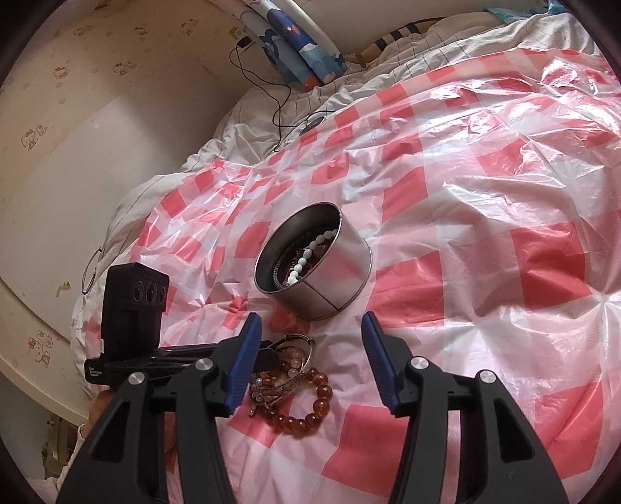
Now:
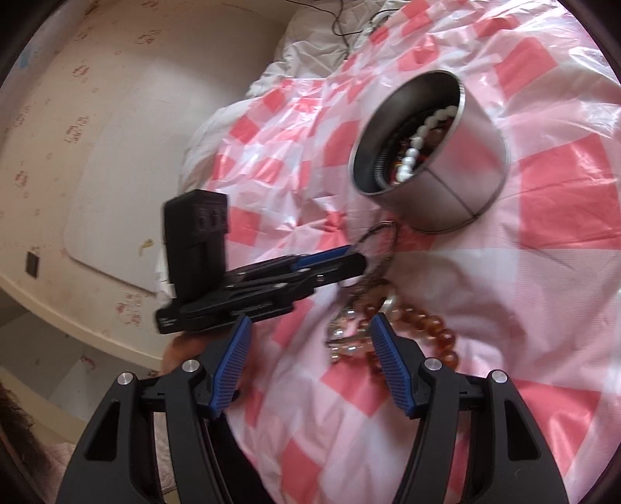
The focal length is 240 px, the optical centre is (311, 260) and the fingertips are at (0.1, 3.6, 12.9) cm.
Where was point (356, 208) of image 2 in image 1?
[254, 295]
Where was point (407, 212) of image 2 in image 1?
[290, 306]
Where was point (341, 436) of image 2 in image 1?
[249, 464]
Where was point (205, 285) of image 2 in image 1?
[134, 350]
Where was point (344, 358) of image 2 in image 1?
[257, 406]
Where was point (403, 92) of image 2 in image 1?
[300, 215]
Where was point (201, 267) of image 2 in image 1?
[130, 332]
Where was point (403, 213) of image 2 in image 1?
[288, 306]
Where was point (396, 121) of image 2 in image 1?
[294, 234]
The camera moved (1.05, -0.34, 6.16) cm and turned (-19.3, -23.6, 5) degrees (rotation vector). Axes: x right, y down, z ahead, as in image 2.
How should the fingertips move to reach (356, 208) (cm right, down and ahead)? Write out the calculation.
In image 1: (254, 295)
Lens distortion: small
Corrected for the turn = (254, 295) rotated by (19.3, 23.6, -5) degrees = (355, 213)
Shift in y = 213 - 208 = 5 px, too small to triangulate
Estimated depth ≈ 21.8 cm
Right of the camera ≈ 4.2 cm
Down from the camera ≈ -4.9 cm
Offset = (right, down, depth) - fingertips = (4.2, -4.9, 21.8) - (0.1, 3.6, 12.9) = (4.1, -8.5, 8.9) cm
Is that point where the fingertips would close? no
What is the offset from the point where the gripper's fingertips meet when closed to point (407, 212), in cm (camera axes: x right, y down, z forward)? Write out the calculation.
In image 1: (290, 306)
Lens distortion: too large to triangulate
Estimated depth ≈ 12.4 cm
Right of the camera ≈ 5.3 cm
Down from the camera ≈ -2.7 cm
Offset = (right, down, depth) - fingertips = (5.3, -2.7, 12.4) - (0.1, 3.6, 12.9) = (5.2, -6.3, -0.5) cm
Is that point where the fingertips would close? no
